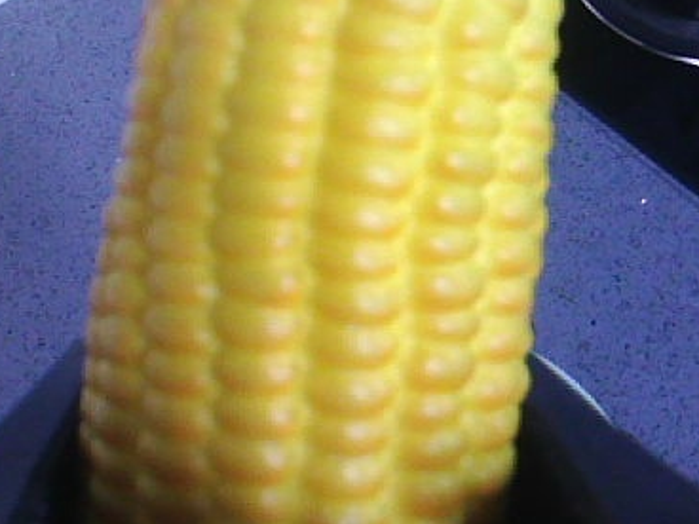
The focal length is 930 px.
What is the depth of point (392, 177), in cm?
8.2
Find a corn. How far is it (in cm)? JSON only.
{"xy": [304, 386], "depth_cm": 8.1}
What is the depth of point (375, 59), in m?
0.08
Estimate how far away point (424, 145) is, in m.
0.08
